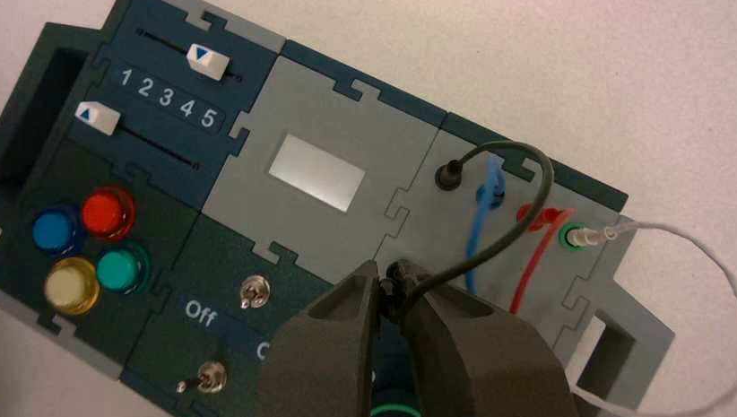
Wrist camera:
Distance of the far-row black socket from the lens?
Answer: Around 0.187 m.
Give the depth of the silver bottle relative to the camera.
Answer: Can't see any silver bottle.
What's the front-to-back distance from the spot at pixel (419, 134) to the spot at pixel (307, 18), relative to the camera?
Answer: Around 0.089 m.
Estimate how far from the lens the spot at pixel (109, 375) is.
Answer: Around 0.216 m.
